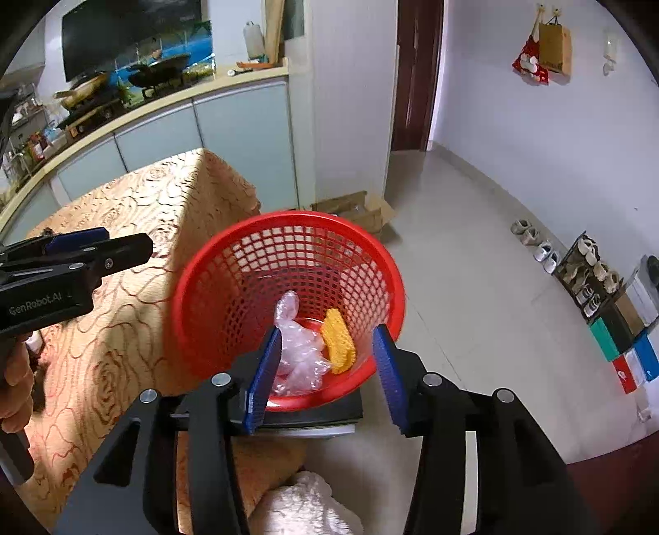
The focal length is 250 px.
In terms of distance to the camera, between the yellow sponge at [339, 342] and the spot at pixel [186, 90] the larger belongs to the spot at pixel [186, 90].
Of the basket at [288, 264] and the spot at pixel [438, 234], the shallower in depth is the basket at [288, 264].
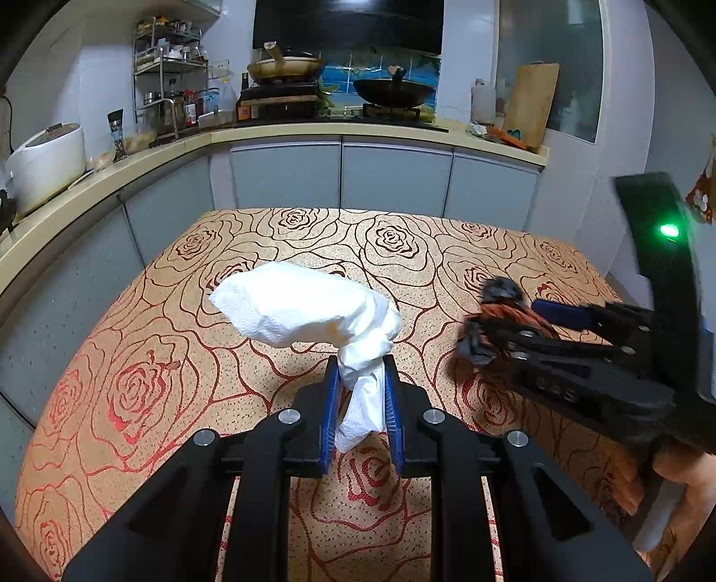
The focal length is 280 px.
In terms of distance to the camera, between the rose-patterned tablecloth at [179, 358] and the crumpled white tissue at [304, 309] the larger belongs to the rose-patterned tablecloth.
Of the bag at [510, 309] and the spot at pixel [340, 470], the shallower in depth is the spot at pixel [340, 470].
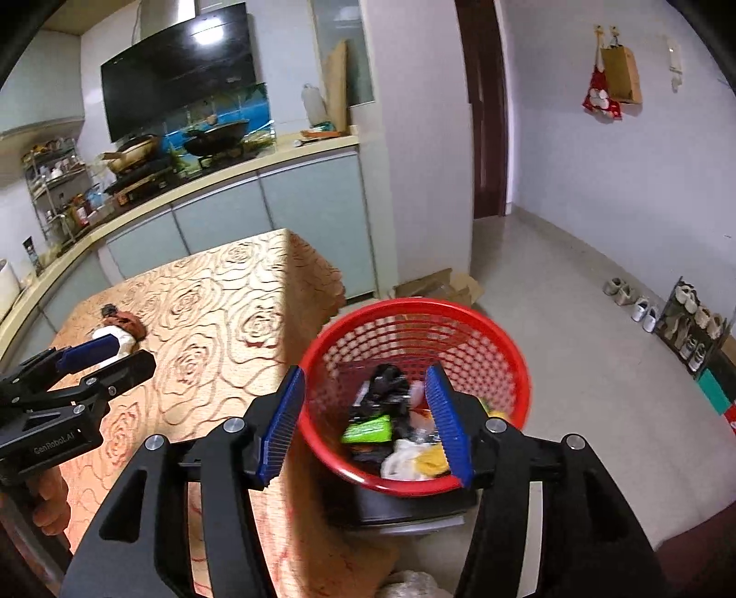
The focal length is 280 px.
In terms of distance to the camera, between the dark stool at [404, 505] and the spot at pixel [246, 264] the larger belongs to the spot at pixel [246, 264].
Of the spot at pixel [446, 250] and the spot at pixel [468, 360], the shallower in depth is the spot at pixel [468, 360].
